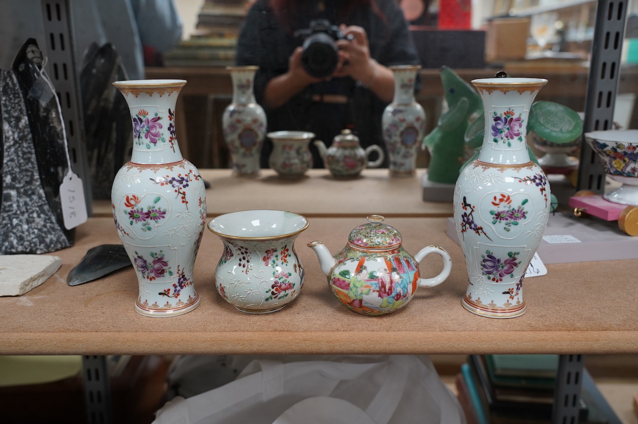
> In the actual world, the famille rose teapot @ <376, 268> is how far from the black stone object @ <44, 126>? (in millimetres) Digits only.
454
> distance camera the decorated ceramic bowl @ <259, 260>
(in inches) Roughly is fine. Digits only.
30
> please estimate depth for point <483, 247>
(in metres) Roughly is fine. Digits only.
0.75
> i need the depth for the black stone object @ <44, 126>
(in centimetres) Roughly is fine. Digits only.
92
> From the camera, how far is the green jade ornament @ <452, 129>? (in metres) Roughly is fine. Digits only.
1.14
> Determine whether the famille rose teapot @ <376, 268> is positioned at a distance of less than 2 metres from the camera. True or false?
True
